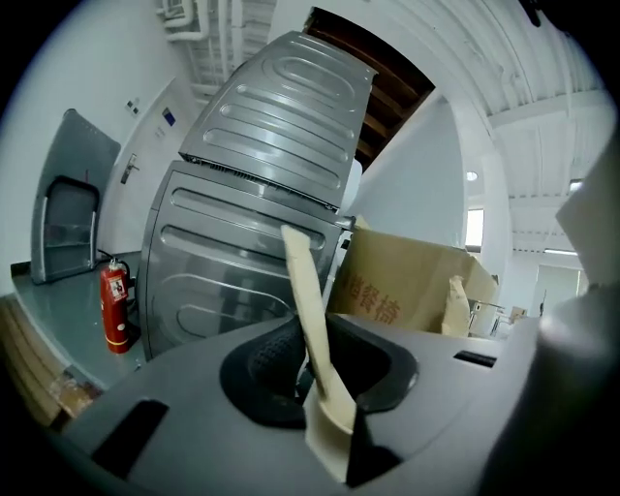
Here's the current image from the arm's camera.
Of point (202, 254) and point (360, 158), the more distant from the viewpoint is point (360, 158).
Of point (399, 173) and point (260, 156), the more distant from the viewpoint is point (399, 173).
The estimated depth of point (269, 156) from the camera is 0.329 m.
